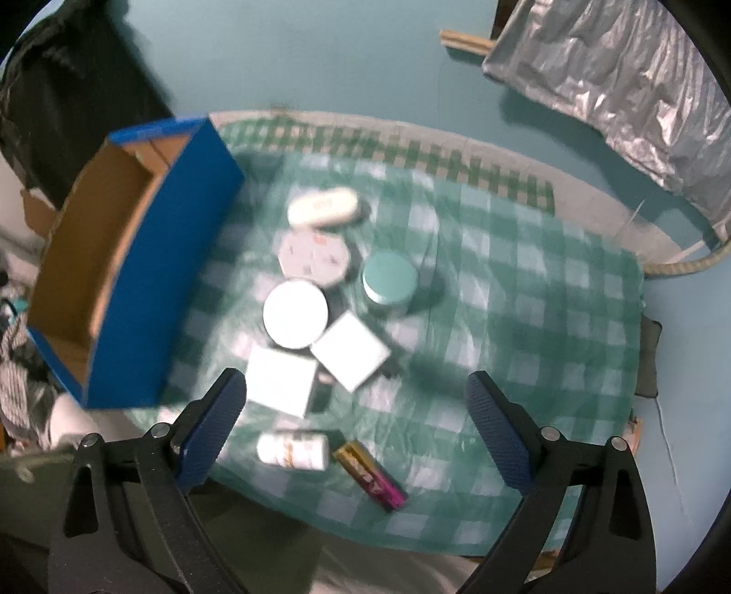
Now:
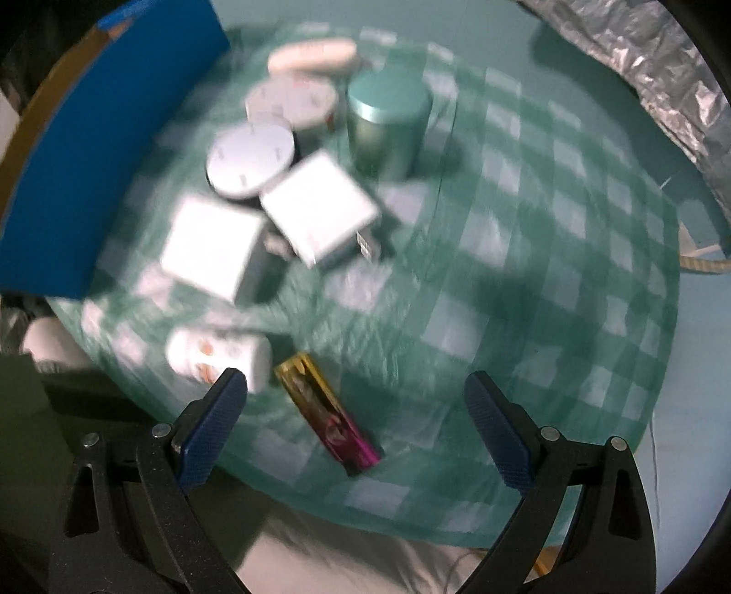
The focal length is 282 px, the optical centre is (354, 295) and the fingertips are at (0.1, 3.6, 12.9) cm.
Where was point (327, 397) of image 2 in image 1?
[368, 465]
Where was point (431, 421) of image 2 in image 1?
[436, 472]
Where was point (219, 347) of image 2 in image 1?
[297, 445]
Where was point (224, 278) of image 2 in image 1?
[295, 403]
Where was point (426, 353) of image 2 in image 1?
[428, 431]
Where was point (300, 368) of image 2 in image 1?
[349, 450]
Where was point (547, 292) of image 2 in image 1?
[512, 376]
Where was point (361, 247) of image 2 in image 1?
[380, 373]
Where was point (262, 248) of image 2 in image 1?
[316, 381]
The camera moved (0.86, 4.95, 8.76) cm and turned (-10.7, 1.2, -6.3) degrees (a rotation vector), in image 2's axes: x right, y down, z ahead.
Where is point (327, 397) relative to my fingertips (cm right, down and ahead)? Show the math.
In image 1: (368, 465)
Lens distortion: noticeable, but triangulation still works here
Corrected for the turn = (368, 465) rotated by (10.7, -1.2, 6.3) degrees = (347, 400)
Disparity in x = 347 - 327 = 20 px
Pixels from centre = 347 - 354 = -7 px
Depth = (focal length * move right - pixels from centre * move ahead) / disparity = (282 * 0.86 - (-7) * 8.76) / 20 = (242.52 - (-61.32)) / 20 = 303.84 / 20 = 15.2 cm
Right of the camera ≈ -1.5 cm
Down from the camera ≈ 5.7 cm
Offset = (right, down, depth) - fingertips = (-1.5, 5.7, 15.2) - (0.1, 3.6, 12.9) = (-1.6, 2.1, 2.3) cm
Is that point where the fingertips would close? no
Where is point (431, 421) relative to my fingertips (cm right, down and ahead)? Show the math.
In image 1: (436, 472)
Lens distortion: too large to triangulate
Depth by eye ≈ 15.4 cm
Right of the camera ≈ 4.7 cm
Down from the camera ≈ 7.6 cm
Offset = (right, down, depth) - fingertips = (4.7, 7.6, 15.4) - (0.1, 3.6, 12.9) = (4.6, 4.0, 2.5) cm
Is that point where the fingertips would close? no
